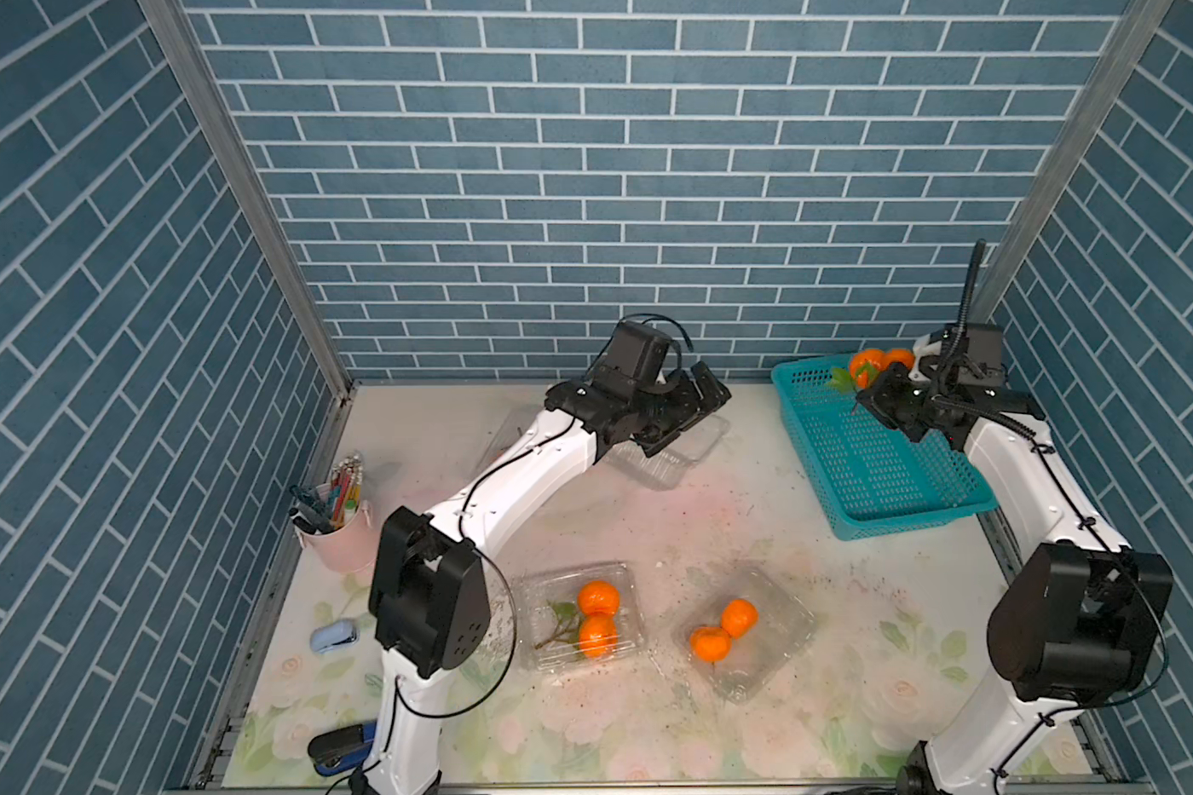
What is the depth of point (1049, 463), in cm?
57.2
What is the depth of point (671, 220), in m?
1.000
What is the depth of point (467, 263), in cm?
106.4
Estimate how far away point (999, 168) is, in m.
0.945
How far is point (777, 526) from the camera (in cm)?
103.8
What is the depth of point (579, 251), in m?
1.043
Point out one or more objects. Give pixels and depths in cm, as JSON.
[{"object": "front left orange pair", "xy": [590, 623], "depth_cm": 87.2}, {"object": "front right orange pair", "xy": [739, 618], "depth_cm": 88.2}]
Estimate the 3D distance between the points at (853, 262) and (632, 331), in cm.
58.1
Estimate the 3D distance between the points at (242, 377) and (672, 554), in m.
0.714
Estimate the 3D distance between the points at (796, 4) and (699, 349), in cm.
56.7
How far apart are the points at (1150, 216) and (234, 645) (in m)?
1.375
